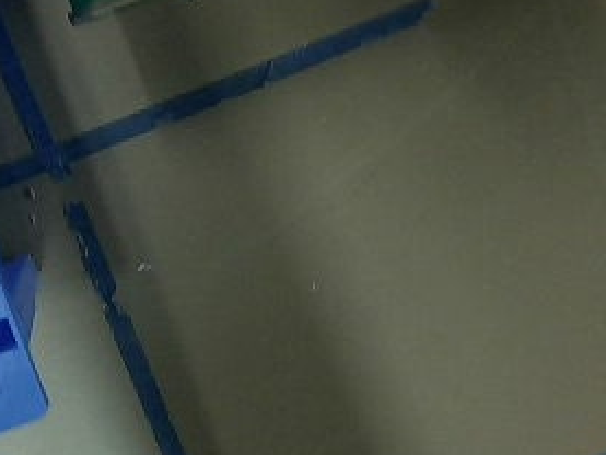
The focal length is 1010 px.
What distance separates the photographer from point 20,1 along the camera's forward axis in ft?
1.411

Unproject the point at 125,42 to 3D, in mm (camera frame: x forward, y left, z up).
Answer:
(442, 78, 82)

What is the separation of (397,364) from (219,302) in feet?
0.296

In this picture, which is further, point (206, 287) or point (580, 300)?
point (580, 300)

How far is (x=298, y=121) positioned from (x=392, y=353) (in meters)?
0.119

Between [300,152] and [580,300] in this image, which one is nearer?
[300,152]

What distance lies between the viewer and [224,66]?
45.3 centimetres

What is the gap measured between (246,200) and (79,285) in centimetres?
8.5

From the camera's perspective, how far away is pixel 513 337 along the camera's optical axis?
50.0 centimetres

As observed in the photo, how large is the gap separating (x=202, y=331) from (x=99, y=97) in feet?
0.384

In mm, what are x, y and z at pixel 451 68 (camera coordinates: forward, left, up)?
(477, -68, 73)

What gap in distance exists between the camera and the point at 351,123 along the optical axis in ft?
1.540

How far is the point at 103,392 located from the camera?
1.506ft

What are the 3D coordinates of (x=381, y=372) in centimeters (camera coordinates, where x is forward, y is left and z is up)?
(48.7, -3.7, -6.9)

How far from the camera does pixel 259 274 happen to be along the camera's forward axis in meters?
0.468

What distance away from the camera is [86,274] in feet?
1.478

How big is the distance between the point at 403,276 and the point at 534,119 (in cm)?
9.5

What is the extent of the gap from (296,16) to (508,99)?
10.7cm

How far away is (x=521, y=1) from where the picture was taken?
0.480m

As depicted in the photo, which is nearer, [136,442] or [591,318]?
[136,442]

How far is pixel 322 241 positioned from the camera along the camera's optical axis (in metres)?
0.473
